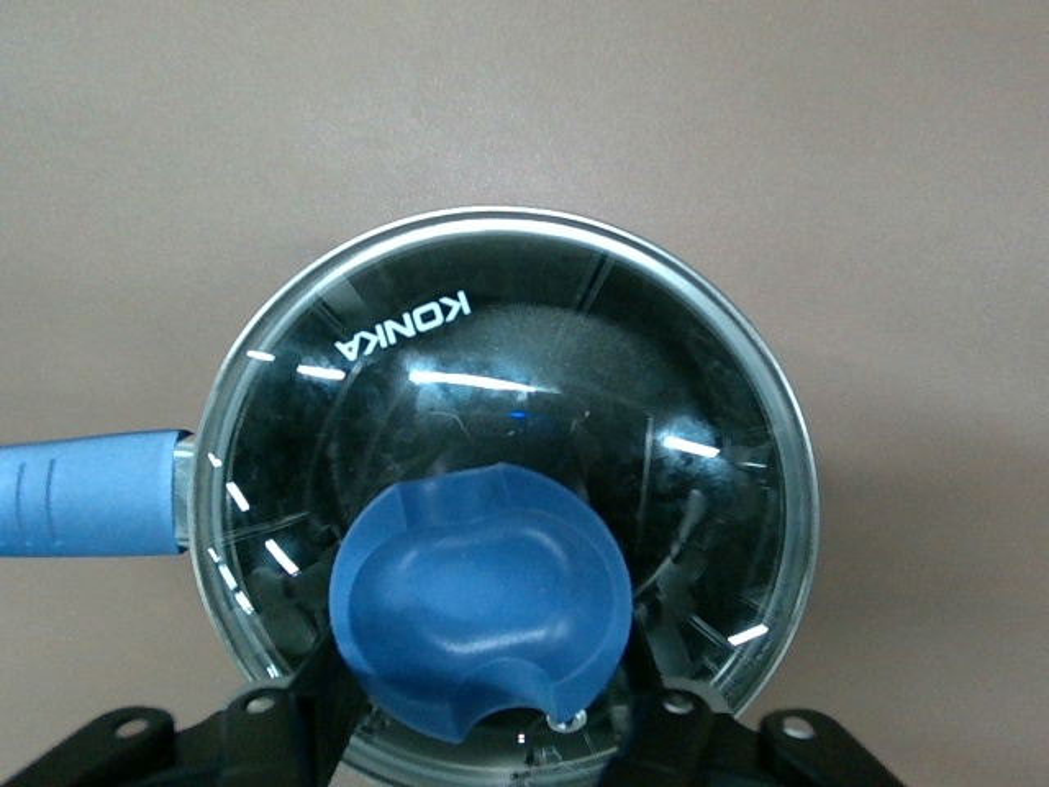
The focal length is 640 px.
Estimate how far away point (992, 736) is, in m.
0.281
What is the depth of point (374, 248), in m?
0.156
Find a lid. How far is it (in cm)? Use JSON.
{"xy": [508, 476], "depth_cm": 13.2}
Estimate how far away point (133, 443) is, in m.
0.176
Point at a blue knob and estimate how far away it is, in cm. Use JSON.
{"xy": [479, 599], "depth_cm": 12.2}
